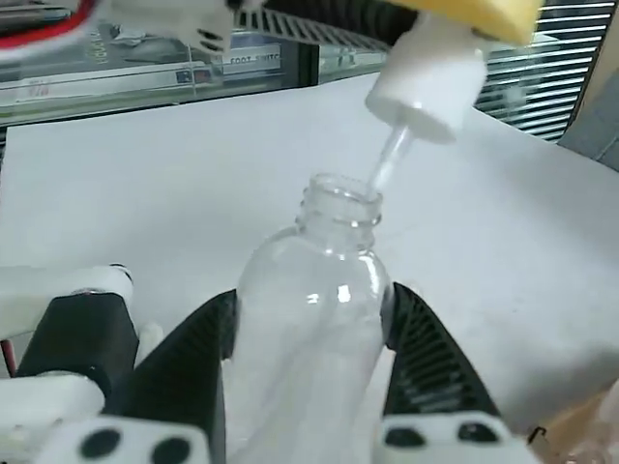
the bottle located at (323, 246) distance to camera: 0.120 m
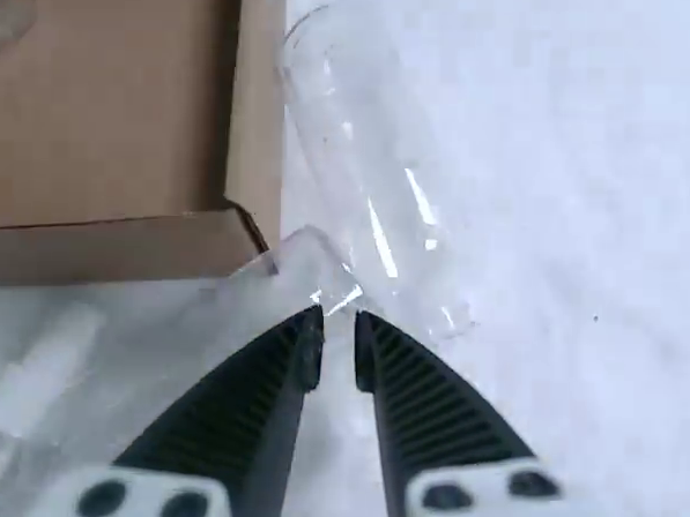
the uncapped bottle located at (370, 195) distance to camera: 0.198 m
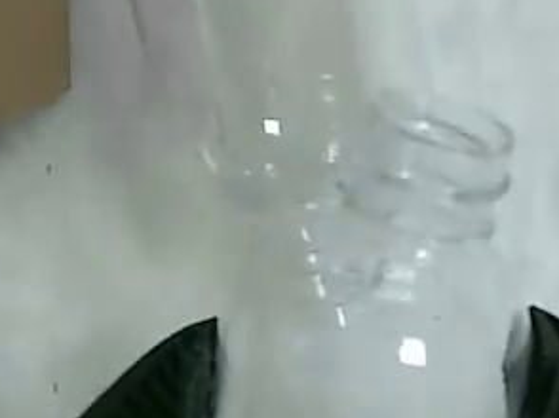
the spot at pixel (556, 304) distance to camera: 0.166 m
